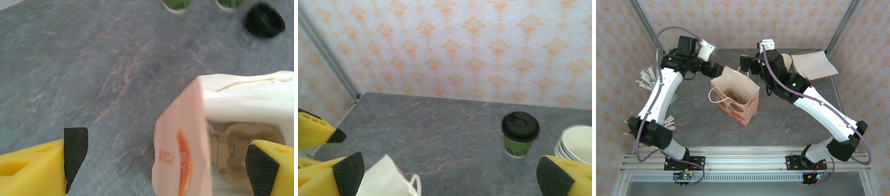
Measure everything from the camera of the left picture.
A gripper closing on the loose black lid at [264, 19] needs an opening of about eight centimetres.
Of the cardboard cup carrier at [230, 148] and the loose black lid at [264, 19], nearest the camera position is the cardboard cup carrier.
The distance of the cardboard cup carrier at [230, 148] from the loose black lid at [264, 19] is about thirty-two centimetres.
